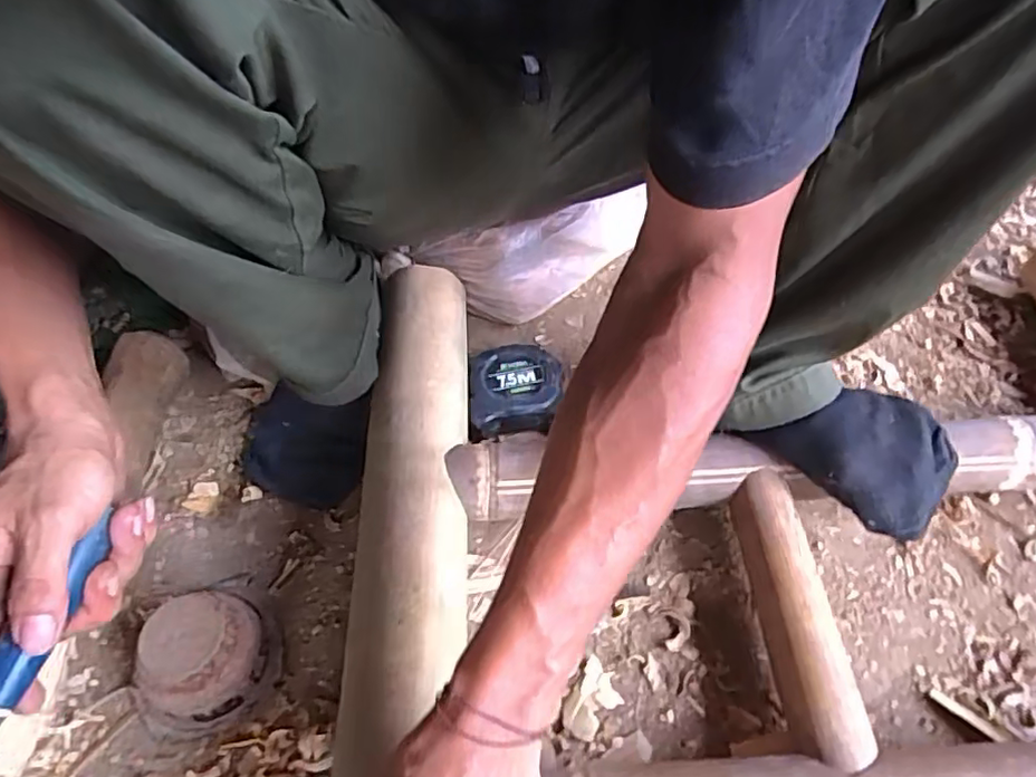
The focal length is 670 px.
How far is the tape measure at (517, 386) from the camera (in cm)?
59.1
